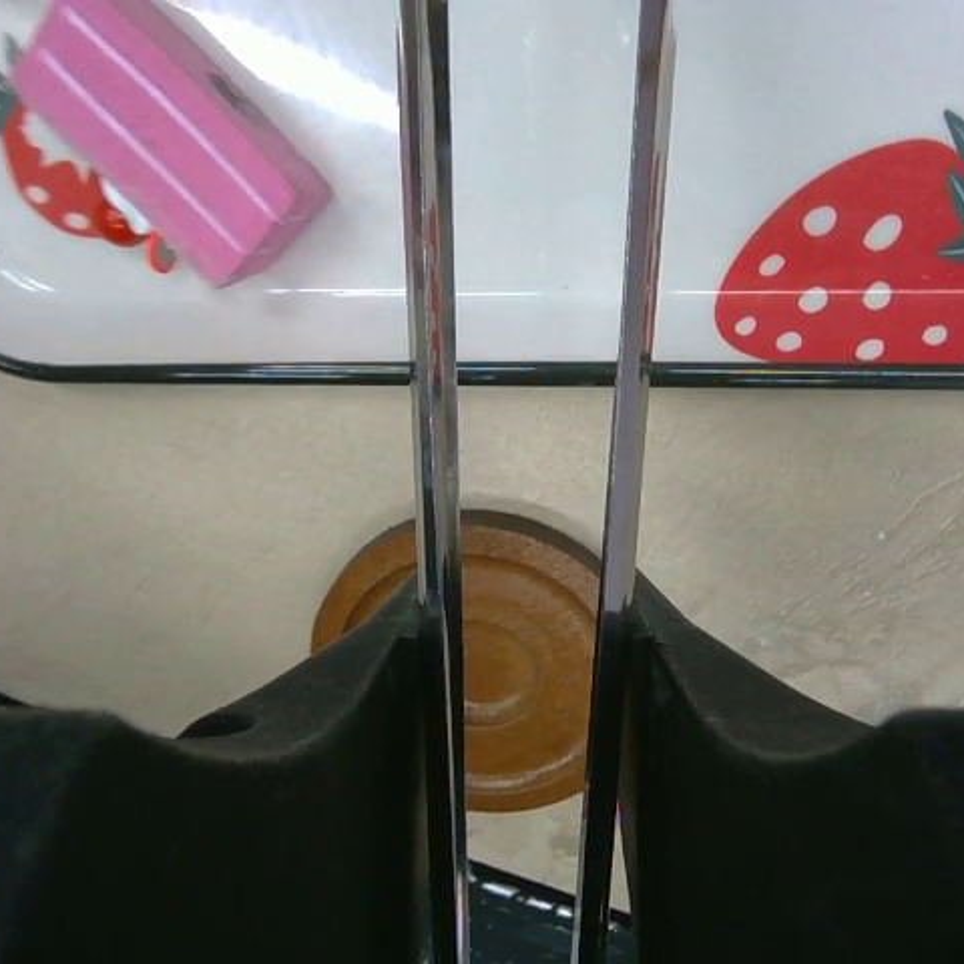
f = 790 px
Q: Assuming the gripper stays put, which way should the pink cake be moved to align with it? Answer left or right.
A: Right
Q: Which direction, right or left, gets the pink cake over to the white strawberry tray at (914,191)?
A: Right
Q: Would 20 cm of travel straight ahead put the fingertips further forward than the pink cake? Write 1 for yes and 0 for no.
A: 1
